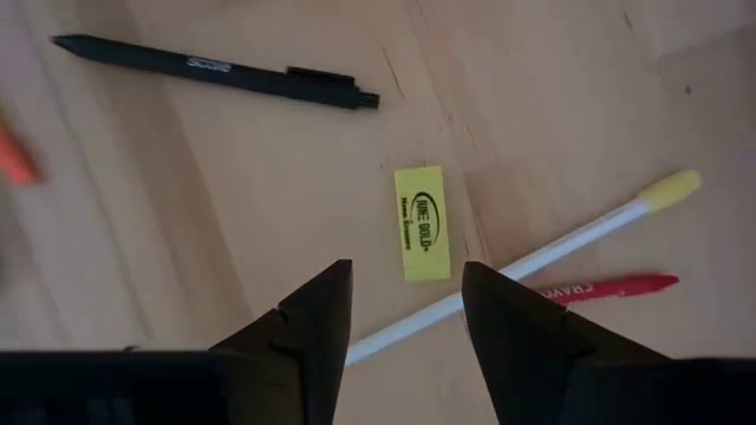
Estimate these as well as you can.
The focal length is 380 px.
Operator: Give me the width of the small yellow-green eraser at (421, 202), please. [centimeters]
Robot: Probably around 2.0 cm.
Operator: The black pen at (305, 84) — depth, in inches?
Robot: Depth: 6.4 in.
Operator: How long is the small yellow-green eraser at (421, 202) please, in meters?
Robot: It's 0.049 m long.
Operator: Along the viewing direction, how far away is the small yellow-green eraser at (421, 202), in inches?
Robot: Roughly 6.4 in.
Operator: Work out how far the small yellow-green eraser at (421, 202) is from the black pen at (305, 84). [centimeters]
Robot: Just about 7.0 cm.
